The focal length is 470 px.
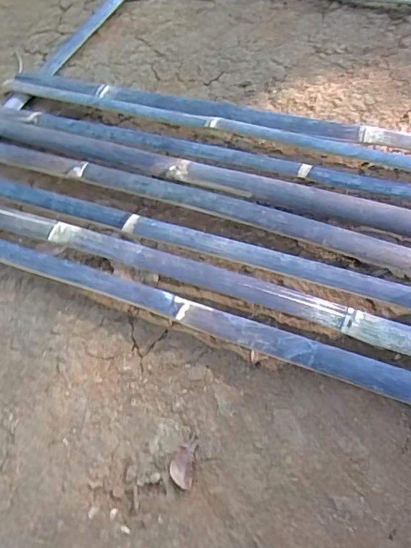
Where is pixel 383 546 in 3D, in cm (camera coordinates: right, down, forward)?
(16.6, 24.9, 47.4)

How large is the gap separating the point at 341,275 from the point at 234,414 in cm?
20.5

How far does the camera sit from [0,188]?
2.452ft

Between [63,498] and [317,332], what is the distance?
0.330 metres

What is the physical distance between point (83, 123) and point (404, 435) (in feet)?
2.201

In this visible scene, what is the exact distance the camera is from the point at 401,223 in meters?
0.606

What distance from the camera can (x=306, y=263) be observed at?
58.9 cm

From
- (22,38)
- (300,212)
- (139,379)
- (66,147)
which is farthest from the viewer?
(22,38)

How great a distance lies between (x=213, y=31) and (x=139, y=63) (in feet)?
0.606

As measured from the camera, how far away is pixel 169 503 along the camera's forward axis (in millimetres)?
516

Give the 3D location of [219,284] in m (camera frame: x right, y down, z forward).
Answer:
(0.018, 0.011, 0.601)

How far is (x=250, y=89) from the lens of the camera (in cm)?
85.5

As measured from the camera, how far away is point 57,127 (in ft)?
2.659

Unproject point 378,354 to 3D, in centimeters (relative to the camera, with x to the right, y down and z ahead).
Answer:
(19.7, 8.8, 54.9)

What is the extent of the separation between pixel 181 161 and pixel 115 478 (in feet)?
1.418

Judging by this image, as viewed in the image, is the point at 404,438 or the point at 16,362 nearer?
the point at 404,438

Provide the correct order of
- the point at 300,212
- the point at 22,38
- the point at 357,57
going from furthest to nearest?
1. the point at 22,38
2. the point at 357,57
3. the point at 300,212

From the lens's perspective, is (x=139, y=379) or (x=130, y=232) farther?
(x=130, y=232)

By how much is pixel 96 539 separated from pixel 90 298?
272 millimetres

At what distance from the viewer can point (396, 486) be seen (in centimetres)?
49.4

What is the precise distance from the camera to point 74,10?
3.725 feet

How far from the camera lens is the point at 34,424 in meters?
0.571

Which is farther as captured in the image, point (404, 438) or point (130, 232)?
point (130, 232)
